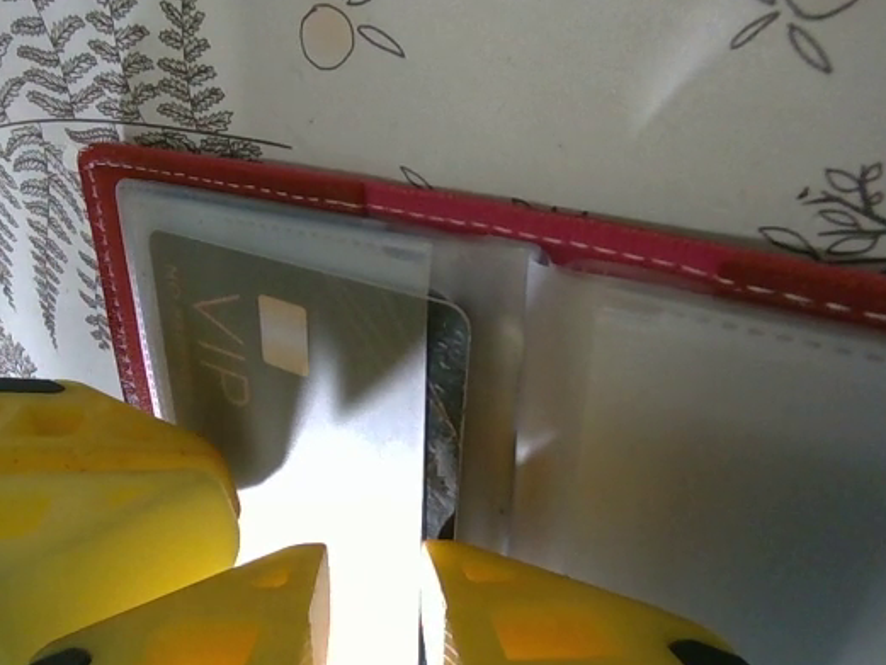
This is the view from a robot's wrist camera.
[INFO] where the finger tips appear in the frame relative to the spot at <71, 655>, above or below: Above.
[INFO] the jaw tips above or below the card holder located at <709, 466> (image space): Below.
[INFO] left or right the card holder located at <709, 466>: Right.
